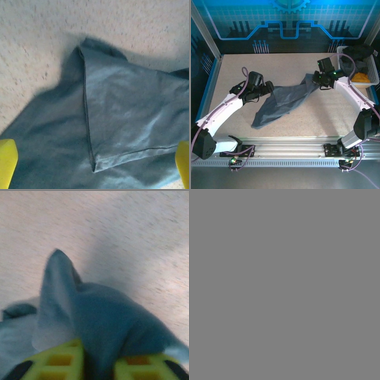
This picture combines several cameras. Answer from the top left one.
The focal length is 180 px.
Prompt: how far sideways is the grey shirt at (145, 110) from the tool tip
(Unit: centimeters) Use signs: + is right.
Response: 6.9

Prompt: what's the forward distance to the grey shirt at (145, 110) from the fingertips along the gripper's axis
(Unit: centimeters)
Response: 14.1

